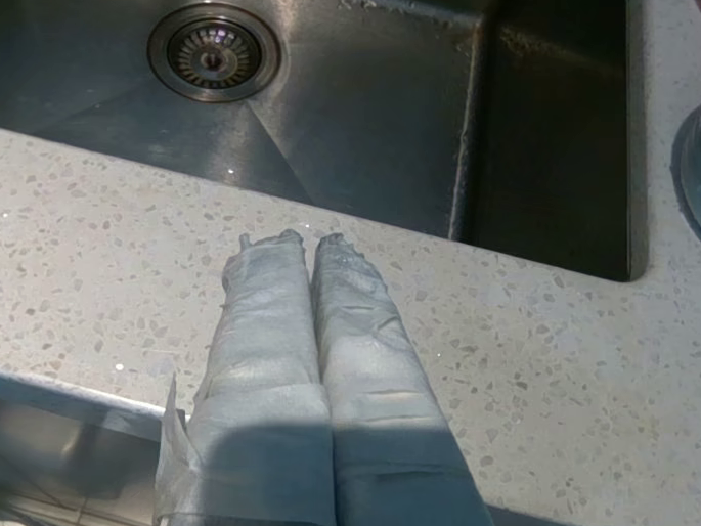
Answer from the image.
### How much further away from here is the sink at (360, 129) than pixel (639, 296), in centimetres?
31.8cm.

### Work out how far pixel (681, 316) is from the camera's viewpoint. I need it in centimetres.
28.7cm.

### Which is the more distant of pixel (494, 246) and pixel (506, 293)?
Pixel (494, 246).

